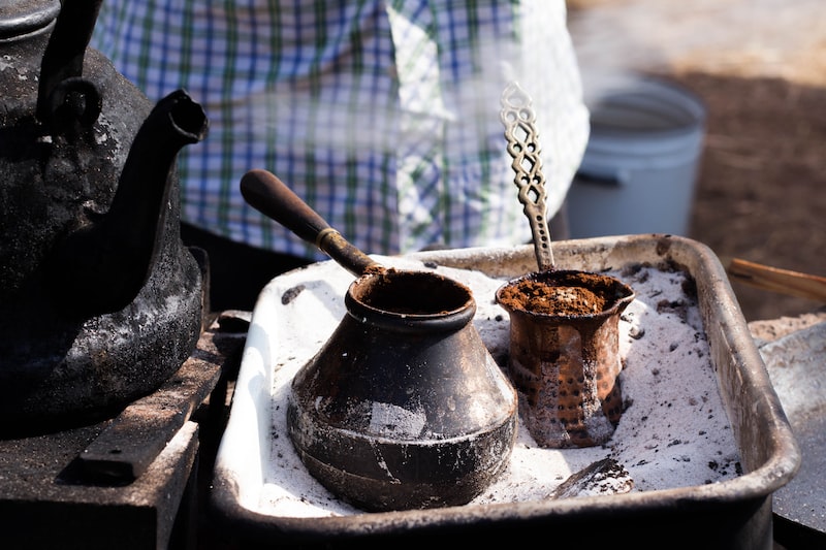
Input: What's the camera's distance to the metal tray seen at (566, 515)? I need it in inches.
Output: 33.0 in
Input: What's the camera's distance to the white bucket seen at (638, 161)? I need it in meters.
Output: 2.191 m
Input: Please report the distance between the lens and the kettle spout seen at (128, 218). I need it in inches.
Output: 34.6 in
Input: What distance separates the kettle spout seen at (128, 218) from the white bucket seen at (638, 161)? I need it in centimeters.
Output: 141.8 cm
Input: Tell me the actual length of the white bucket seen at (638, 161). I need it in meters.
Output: 0.252 m
